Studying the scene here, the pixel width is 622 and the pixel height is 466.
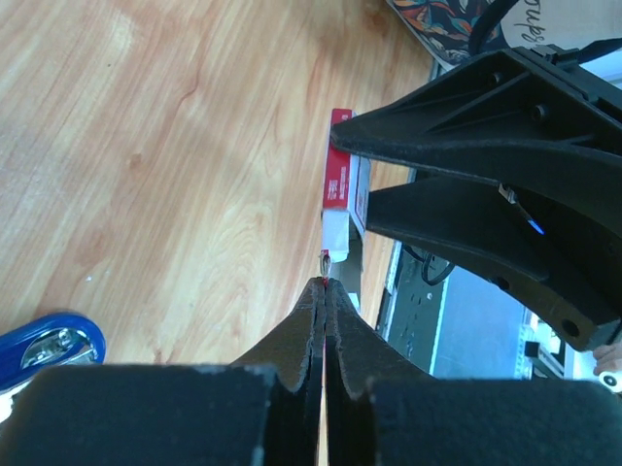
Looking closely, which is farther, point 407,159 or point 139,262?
point 139,262

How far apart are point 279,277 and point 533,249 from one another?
174 millimetres

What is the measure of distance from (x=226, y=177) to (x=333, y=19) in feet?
0.60

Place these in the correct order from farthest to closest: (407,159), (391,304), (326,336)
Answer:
(391,304), (407,159), (326,336)

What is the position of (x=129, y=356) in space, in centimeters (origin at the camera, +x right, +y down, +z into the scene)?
(-9.3, 6.4, 21.9)

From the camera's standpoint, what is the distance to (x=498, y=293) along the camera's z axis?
0.65 meters

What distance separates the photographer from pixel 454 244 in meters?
0.18

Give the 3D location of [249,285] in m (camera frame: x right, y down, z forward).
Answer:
(-0.040, 0.035, 0.280)

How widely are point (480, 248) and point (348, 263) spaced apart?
6.6 centimetres

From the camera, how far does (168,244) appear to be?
0.24m

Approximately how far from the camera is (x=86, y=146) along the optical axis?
20.6 cm

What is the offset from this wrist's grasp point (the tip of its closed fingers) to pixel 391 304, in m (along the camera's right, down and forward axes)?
(0.075, 0.052, 0.263)

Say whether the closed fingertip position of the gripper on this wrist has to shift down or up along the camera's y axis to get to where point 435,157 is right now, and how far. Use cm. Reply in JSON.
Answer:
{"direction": "up", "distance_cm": 4.7}

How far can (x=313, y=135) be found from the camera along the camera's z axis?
0.33 meters

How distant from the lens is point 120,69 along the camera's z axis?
0.718 ft

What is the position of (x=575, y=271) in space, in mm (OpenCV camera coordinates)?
(107, 16, 164)

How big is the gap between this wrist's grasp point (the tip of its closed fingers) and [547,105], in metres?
0.11

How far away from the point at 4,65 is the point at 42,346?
0.12 metres

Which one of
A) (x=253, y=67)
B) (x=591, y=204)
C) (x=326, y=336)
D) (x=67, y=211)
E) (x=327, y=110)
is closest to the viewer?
(x=326, y=336)

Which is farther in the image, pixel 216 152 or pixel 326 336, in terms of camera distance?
pixel 216 152

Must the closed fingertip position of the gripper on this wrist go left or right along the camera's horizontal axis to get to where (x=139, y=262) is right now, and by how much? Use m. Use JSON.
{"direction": "left", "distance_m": 0.095}

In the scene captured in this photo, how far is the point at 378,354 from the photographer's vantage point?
81 mm

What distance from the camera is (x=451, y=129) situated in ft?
0.54

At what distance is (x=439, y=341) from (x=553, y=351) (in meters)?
0.39

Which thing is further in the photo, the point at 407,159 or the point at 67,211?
the point at 67,211

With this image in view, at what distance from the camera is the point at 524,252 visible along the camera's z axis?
0.565ft

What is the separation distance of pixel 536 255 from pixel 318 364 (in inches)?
5.17
